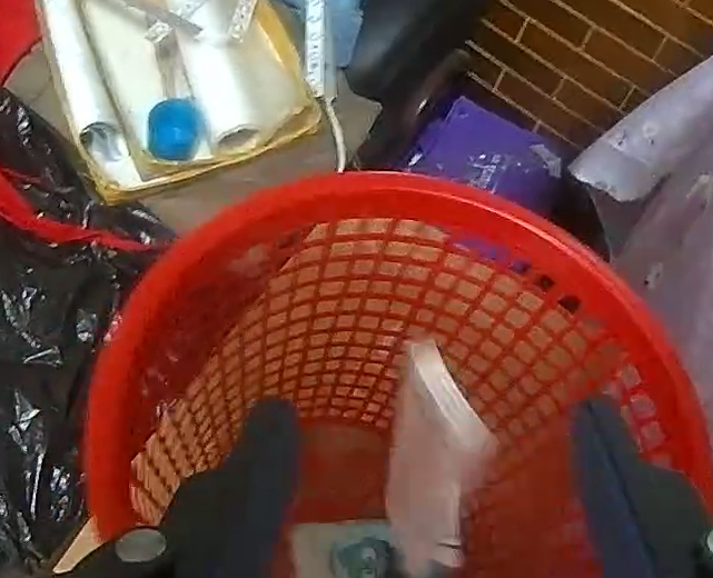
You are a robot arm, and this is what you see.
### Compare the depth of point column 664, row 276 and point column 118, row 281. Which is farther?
point column 118, row 281

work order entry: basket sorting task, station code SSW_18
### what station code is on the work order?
SSW_18

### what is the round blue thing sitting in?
it's in the yellowish tray, next to the white rolls.

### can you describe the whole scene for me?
a red mesh-sided basket fills most of the view, with two dark gripper fingers over it and a blurry pale item between them. around it are shiny black plastic, a yellowish tray holding white rolls and a round blue object, and something purple. a brown brick-patterned surface shows in the top right corner.

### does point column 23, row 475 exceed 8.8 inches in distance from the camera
yes

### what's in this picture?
a gripper is reaching over a red plastic basket with a pale item in it, with assorted clutter around the outside.

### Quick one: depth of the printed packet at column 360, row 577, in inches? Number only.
13.0

